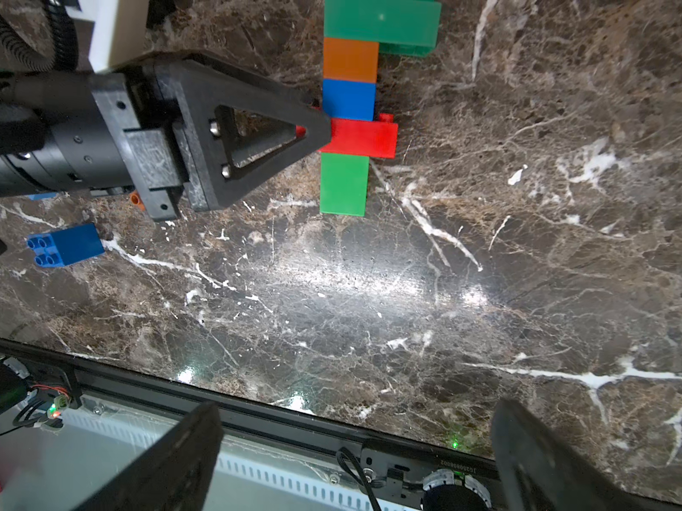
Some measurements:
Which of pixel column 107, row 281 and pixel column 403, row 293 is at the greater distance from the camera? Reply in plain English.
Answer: Pixel column 107, row 281, by depth.
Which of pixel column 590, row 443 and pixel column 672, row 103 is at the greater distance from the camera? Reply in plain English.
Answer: Pixel column 590, row 443, by depth.
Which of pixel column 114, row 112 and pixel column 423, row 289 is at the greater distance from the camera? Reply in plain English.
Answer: Pixel column 423, row 289, by depth.
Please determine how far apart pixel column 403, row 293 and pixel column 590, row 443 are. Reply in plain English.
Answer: Roughly 211 mm in a straight line.
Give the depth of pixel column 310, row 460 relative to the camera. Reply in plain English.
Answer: Depth: 343 mm.
